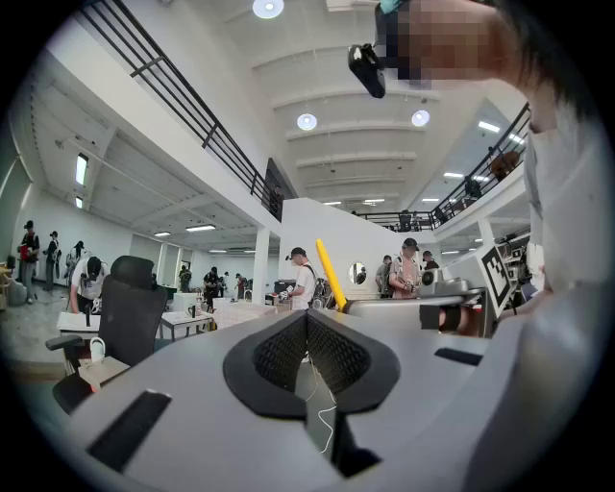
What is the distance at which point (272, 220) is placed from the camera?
3943mm

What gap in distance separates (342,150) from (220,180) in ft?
16.706

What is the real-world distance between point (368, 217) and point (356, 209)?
229.6 cm

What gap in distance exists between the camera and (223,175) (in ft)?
6.803

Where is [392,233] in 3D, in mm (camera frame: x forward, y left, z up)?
(3735, -2456, 294)

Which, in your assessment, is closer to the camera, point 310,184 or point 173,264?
point 173,264

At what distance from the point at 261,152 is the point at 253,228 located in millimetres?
2306

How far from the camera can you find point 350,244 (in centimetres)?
388.1

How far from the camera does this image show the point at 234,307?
5.832 feet

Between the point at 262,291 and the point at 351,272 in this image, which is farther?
the point at 351,272

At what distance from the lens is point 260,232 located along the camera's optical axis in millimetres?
3597

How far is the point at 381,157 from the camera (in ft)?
16.719

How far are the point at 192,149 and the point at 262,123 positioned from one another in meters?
3.228

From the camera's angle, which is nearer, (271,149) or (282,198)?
(271,149)

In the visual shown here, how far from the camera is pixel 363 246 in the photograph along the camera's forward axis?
3791mm

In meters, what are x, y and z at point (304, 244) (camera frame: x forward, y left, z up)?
(4.135, 0.048, -0.033)

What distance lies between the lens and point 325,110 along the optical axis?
148.90 inches

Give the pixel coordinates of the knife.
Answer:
(331, 273)
